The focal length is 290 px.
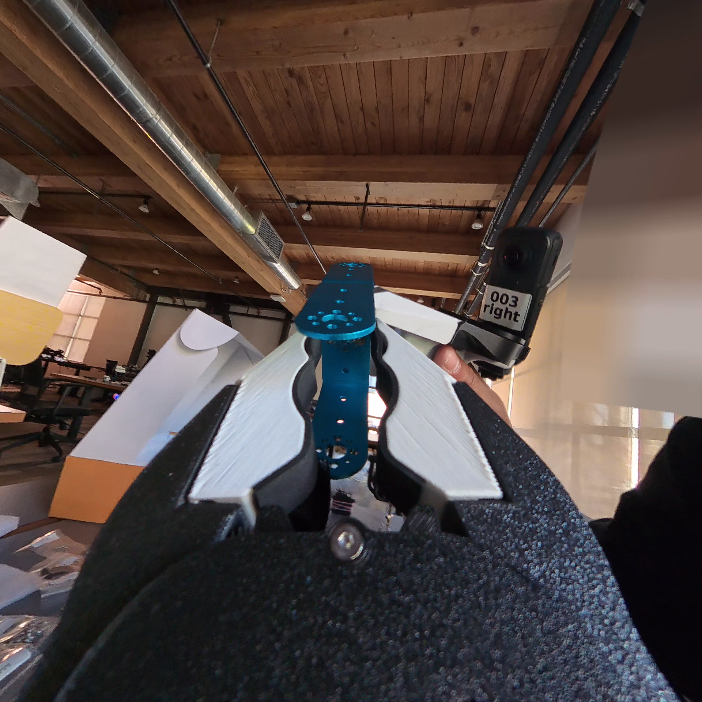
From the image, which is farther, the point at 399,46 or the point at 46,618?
the point at 399,46

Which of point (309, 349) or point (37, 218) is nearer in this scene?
point (309, 349)

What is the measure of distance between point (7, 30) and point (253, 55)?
1407 millimetres

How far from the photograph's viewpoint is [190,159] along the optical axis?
262.0 centimetres

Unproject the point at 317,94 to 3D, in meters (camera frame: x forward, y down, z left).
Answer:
(2.458, -2.140, 0.282)

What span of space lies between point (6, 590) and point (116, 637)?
0.426 metres

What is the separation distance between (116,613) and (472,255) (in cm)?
425.2

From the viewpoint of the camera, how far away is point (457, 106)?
2.349 metres

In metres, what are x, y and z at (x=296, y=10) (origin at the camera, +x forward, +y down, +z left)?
(1.805, -2.085, 0.333)

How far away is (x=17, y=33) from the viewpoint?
1.768 m

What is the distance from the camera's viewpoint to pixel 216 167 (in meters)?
3.262

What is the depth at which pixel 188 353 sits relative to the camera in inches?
18.91

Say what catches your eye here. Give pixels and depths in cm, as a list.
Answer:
- blue metal bracket (343, 402): 13.2 cm

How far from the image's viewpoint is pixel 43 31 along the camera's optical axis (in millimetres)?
1881

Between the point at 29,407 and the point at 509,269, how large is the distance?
387.4 centimetres

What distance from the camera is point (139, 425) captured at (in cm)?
45.6

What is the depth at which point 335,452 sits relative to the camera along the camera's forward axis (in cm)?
11.9

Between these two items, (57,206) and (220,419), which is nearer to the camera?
(220,419)
